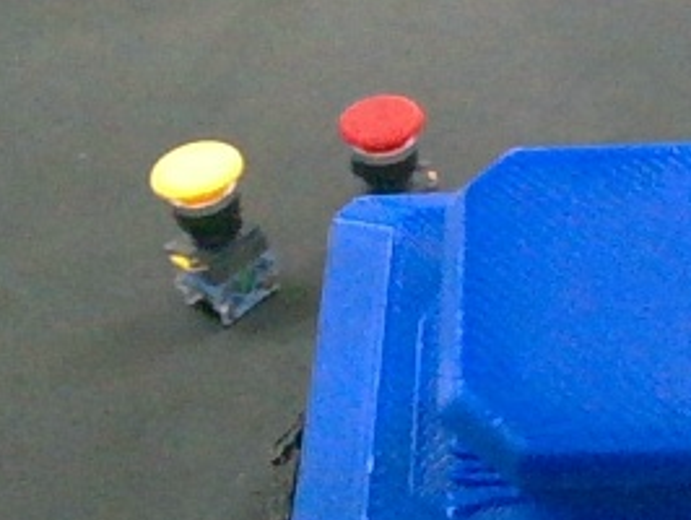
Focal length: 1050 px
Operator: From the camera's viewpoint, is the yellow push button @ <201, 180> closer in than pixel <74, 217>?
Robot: yes
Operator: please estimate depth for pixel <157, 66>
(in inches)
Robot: It's about 29.2 inches away.
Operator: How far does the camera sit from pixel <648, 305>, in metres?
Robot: Pixel <648, 305> sits about 0.063 metres away.
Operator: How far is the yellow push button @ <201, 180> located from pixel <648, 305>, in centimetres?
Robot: The distance is about 41.0 centimetres.
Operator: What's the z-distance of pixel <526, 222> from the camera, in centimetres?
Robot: About 6.9 centimetres from the camera.
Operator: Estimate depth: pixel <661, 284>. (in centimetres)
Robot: I'd say 6.4 centimetres.
